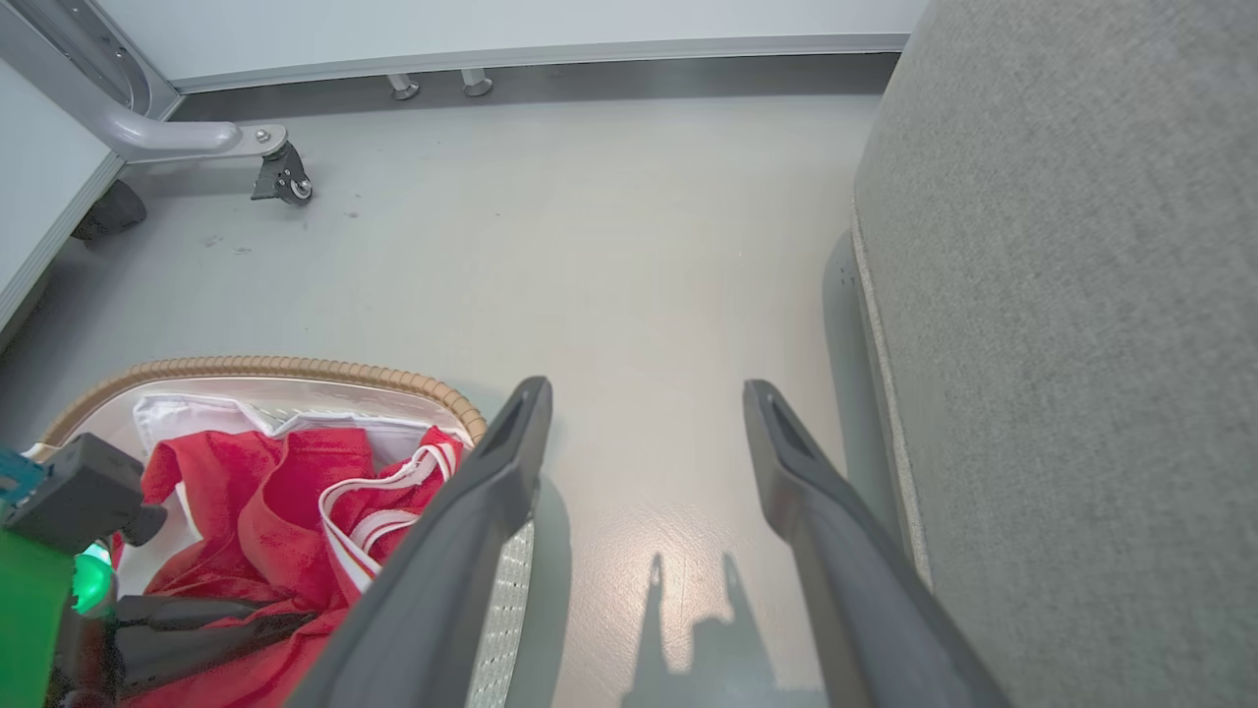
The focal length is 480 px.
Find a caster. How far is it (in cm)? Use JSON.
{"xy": [281, 183], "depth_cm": 51.4}
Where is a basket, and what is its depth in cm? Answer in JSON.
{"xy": [286, 384], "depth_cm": 29.0}
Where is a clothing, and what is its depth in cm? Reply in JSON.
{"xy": [303, 519], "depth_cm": 26.4}
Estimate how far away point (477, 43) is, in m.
0.52
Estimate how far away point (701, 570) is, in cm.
33.8
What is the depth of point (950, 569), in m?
0.20
